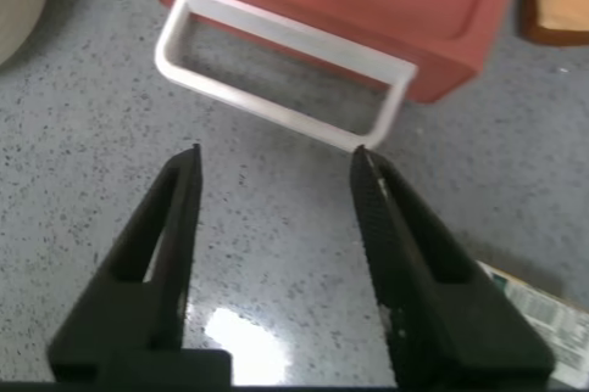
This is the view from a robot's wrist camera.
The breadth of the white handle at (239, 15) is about 6 centimetres.
